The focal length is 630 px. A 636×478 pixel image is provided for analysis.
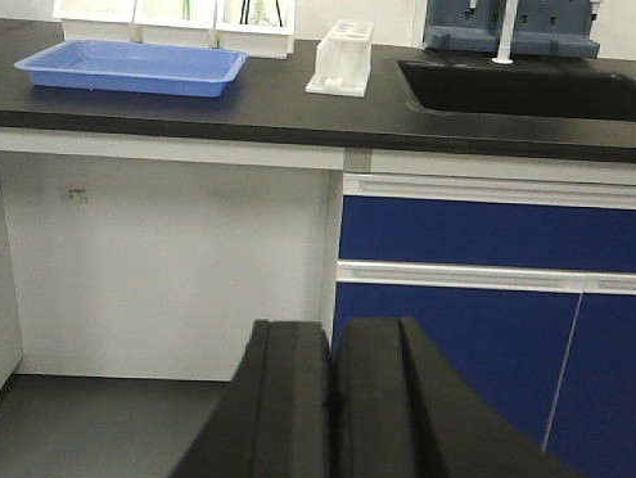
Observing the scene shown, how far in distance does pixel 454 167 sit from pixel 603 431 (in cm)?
56.3

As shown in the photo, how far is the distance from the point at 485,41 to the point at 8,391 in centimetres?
133.5

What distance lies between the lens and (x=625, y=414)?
3.596 ft

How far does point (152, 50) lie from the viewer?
45.37 inches

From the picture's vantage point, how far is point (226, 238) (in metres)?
1.36

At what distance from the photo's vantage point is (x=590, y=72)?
135.5cm

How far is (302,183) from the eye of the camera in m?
1.30

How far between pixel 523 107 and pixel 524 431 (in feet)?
2.24

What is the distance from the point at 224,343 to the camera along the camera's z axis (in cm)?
147.3

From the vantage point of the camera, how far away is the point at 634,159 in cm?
88.5

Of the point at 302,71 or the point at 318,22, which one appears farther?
the point at 318,22

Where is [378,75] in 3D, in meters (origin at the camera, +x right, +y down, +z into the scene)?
(0.116, -0.315, 1.200)

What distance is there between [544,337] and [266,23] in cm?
83.8

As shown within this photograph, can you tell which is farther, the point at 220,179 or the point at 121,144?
the point at 220,179

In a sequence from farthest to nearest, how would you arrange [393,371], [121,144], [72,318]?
1. [72,318]
2. [121,144]
3. [393,371]

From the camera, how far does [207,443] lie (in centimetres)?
8.3

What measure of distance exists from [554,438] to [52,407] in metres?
1.04

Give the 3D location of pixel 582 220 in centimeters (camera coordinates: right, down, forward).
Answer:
(39.6, -2.8, 94.5)

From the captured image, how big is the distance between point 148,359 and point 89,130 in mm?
760

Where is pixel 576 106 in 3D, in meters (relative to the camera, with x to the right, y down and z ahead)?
(0.570, -0.293, 1.377)

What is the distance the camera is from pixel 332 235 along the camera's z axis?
108.3 centimetres

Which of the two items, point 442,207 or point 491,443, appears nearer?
point 491,443

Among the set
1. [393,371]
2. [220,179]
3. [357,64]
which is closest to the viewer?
[393,371]
